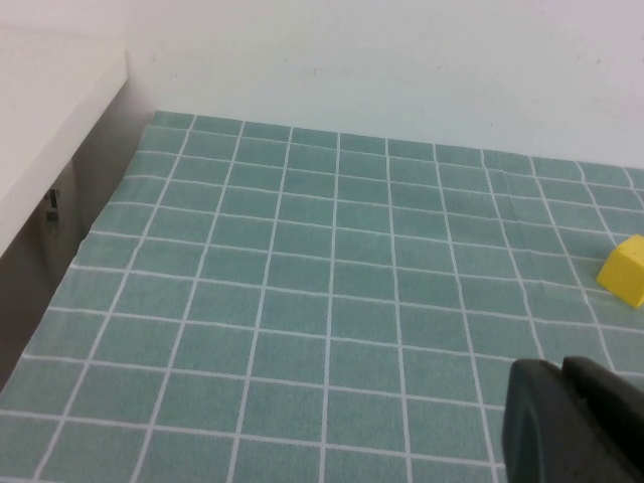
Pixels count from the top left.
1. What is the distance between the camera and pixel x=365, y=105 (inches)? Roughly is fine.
~24 in
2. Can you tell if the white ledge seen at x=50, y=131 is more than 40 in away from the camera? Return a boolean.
false
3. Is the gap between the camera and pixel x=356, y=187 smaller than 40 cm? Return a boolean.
false
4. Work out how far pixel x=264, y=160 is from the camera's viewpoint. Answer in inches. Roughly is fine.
~23 in
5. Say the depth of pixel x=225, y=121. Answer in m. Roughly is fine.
~0.63 m
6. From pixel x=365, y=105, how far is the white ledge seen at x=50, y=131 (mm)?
~298 mm
